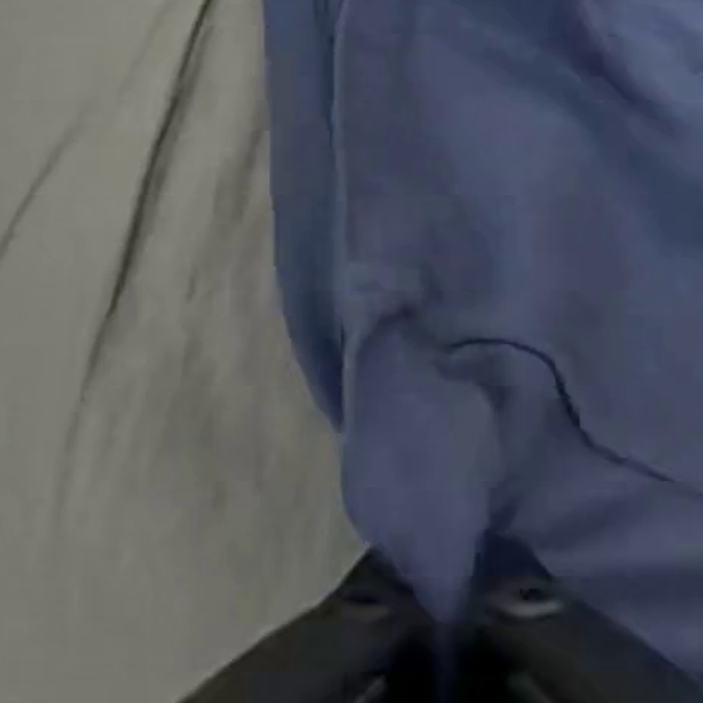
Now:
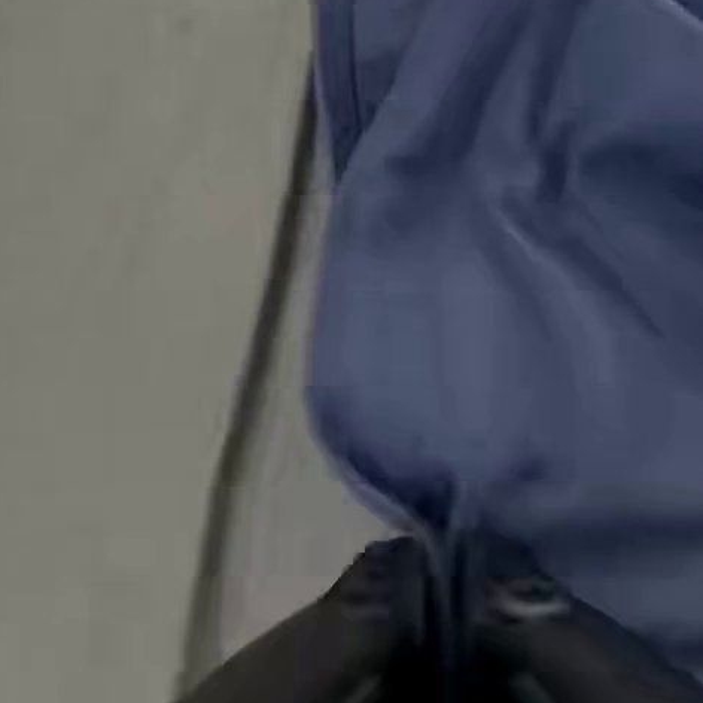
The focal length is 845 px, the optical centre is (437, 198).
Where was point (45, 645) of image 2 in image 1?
[62, 25]
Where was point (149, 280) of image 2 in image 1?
out of view
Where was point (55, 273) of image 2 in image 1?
out of view
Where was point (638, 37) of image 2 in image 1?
out of view
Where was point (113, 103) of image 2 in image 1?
out of view
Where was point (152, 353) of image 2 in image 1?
out of view
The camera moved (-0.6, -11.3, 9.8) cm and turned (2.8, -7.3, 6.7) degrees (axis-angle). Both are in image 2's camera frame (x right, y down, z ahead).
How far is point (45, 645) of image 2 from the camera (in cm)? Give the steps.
In image 1: (62, 25)
Lens distortion: too large to triangulate
Depth by eye ≈ 13.7 cm
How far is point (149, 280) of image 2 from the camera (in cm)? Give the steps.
In image 1: out of view, so can't triangulate
Depth by eye ≈ 17.4 cm
